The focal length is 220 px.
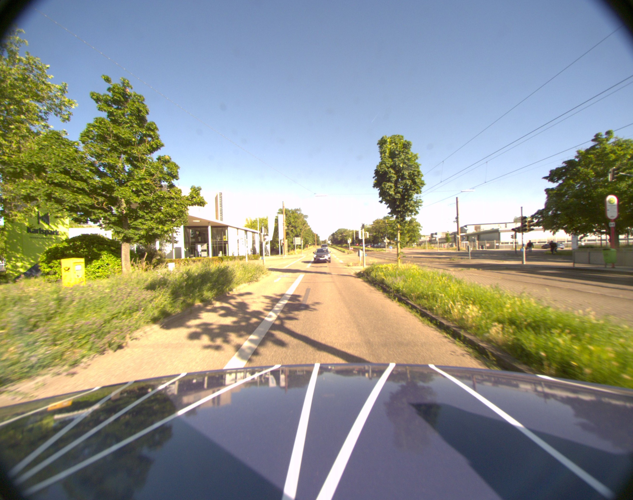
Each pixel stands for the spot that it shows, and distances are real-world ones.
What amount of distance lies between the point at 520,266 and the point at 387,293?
1295cm

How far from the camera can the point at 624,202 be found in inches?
902

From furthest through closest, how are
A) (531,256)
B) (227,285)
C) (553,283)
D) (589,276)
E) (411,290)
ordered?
(531,256) → (589,276) → (553,283) → (227,285) → (411,290)

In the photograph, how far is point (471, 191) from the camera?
2820 centimetres

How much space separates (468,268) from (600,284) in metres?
6.42

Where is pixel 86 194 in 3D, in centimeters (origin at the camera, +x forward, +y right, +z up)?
(1110, -1156, 289)

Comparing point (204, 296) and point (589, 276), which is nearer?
point (204, 296)

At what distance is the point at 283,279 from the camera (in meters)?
12.4

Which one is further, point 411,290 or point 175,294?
point 411,290

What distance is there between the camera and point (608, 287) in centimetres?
761

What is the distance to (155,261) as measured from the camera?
58.4 ft

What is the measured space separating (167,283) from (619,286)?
14525mm

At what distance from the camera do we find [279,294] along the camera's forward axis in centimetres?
840

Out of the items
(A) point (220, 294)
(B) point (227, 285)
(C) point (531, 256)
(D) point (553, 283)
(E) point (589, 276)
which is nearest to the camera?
(A) point (220, 294)

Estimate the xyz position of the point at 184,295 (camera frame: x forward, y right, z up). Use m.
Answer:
(6.32, -3.79, -1.23)

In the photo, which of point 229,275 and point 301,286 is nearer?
point 229,275

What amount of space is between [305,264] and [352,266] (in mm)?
5995

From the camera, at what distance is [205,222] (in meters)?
45.0

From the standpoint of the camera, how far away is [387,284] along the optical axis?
26.7ft

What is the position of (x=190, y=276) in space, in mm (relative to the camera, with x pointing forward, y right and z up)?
(7928, -4552, -856)

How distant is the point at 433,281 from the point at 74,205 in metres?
15.0

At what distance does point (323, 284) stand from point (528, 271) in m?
11.3

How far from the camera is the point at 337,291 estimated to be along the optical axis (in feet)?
28.9
